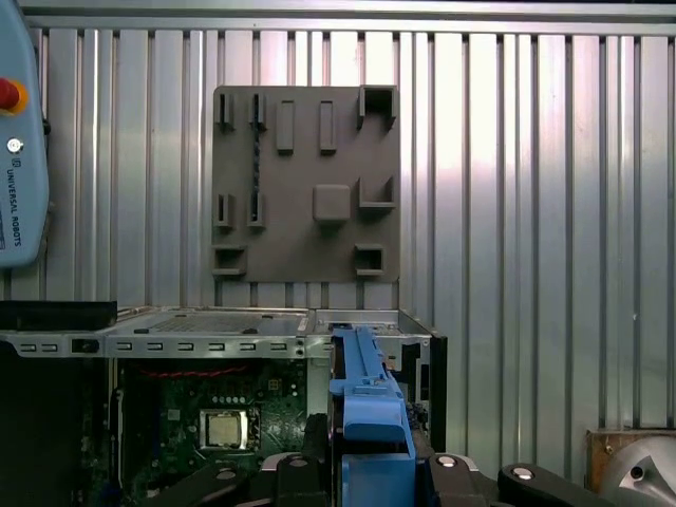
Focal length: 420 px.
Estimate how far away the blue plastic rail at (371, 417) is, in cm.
12.9
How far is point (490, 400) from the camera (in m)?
0.47
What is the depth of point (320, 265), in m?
0.46
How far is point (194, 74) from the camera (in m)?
0.47
